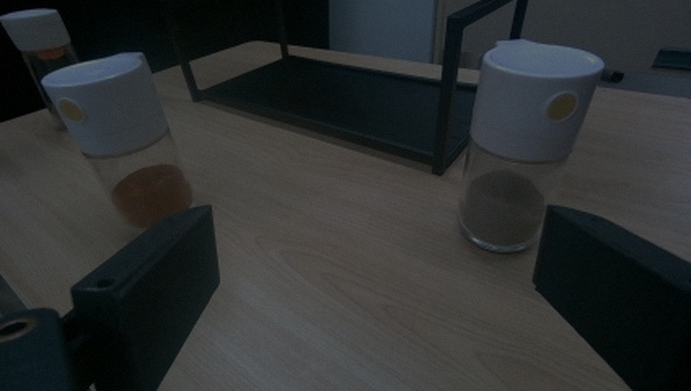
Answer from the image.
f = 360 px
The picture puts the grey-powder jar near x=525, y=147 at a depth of 194 millimetres.
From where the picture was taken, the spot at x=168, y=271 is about 67 millimetres away.
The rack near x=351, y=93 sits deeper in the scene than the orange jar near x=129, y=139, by 260 millimetres.
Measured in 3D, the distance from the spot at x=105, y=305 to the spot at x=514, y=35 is 465 millimetres.
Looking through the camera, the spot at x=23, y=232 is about 304 millimetres away.
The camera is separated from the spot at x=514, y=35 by 404 millimetres.
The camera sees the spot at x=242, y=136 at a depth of 426 millimetres.
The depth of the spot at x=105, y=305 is 55 millimetres.
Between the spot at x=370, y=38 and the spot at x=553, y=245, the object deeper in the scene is the spot at x=370, y=38.
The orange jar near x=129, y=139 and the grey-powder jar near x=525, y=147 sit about 248 millimetres from each other.
